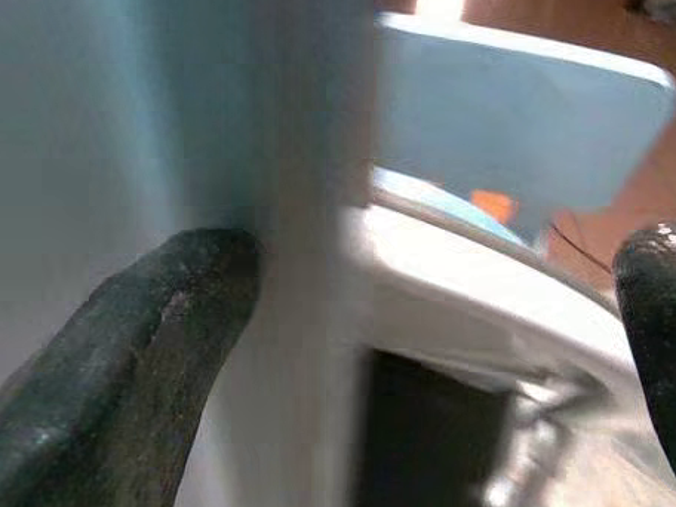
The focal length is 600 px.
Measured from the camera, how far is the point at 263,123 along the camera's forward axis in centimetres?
8.8

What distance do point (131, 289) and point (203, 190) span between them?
0.029 metres

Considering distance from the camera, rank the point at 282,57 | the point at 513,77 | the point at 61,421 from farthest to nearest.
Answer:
the point at 513,77 > the point at 282,57 > the point at 61,421

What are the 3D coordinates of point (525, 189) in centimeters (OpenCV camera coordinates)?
(21.4, -7.3, 66.4)

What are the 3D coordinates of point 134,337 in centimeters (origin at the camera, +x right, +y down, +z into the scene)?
(-2.2, 0.9, 6.7)

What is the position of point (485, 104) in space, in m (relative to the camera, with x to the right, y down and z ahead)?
(0.153, -0.154, 0.599)

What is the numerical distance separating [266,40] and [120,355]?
44mm

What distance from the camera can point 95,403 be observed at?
61mm

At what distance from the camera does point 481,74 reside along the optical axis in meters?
0.578

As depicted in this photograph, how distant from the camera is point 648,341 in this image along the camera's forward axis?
0.279ft

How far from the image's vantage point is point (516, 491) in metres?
0.500

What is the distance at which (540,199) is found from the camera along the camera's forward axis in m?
0.668

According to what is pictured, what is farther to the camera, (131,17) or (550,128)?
(550,128)

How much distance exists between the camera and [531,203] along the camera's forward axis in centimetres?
67.7

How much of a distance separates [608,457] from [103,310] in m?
1.003

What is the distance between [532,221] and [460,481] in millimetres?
325

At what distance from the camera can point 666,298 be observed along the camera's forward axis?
0.080 m

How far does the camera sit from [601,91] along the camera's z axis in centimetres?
55.7

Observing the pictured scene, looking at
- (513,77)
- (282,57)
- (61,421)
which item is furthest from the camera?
(513,77)

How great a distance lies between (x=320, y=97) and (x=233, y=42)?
0.049 ft

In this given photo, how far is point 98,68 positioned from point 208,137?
2.2 centimetres

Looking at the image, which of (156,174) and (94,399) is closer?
(94,399)

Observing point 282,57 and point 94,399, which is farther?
point 282,57
